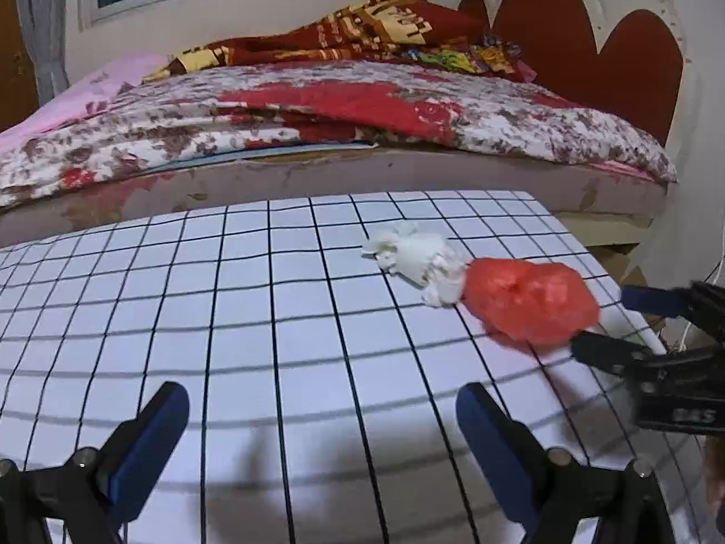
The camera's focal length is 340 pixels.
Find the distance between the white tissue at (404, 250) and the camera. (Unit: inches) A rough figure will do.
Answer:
10 in
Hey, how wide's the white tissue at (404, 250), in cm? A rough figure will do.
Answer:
4 cm
